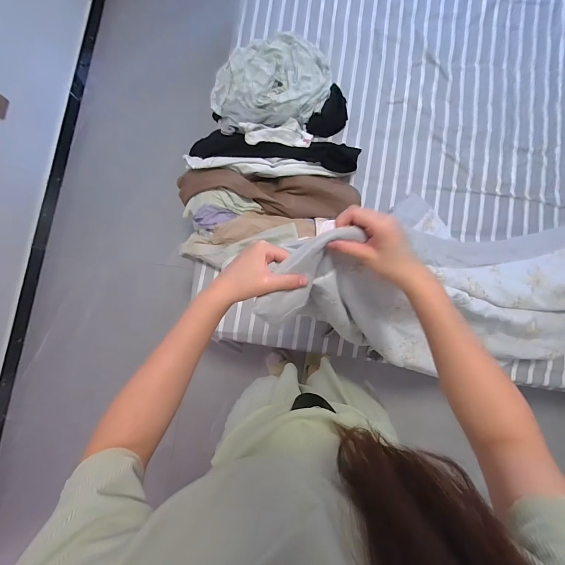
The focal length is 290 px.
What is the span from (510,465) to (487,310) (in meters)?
0.428

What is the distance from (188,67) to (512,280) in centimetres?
189.6

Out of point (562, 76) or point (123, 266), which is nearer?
point (562, 76)

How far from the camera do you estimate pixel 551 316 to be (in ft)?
2.322

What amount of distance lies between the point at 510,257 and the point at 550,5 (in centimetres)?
92.3

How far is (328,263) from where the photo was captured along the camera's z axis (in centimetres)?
38.1

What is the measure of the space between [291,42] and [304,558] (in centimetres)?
120.9

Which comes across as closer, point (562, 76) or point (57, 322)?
point (562, 76)

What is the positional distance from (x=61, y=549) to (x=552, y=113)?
4.662 ft

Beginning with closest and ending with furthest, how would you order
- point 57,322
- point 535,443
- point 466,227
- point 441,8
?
point 535,443
point 466,227
point 441,8
point 57,322

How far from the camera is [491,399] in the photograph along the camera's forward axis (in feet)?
1.006

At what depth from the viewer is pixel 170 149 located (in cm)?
178.5

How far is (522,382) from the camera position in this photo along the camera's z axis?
0.844 m

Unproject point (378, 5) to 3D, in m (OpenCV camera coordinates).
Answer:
(0.321, -0.926, 0.984)

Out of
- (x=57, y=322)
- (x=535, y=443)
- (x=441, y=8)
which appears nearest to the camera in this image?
(x=535, y=443)

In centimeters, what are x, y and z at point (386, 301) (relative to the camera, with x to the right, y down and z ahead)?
(16.5, 3.1, 46.9)

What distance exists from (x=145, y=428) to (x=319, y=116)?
0.937 m

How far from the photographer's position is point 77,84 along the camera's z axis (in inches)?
59.00

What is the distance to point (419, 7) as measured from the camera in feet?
3.222

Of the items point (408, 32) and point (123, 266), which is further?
point (123, 266)

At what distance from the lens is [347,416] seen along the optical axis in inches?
15.24

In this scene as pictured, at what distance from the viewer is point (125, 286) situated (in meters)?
1.608

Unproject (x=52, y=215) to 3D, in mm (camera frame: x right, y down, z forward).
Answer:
(-1149, -337, 1475)
